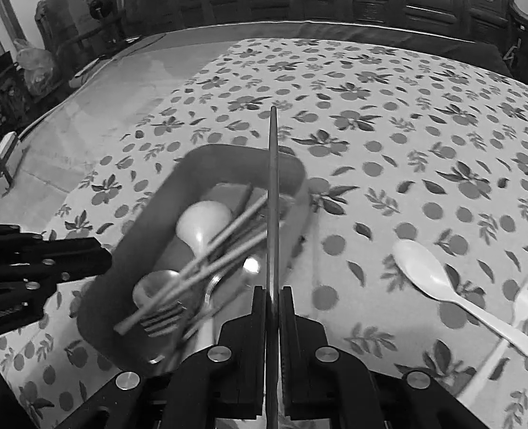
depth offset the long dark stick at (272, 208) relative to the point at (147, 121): -311 mm
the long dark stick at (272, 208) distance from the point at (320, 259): 116 mm
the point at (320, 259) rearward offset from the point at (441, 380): 82 mm
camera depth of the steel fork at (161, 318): 214 mm
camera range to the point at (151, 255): 257 mm
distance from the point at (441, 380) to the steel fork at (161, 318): 219 mm
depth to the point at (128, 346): 215 mm
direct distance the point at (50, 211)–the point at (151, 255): 264 mm
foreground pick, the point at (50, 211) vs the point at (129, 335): the point at (129, 335)
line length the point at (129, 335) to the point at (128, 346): 11 mm
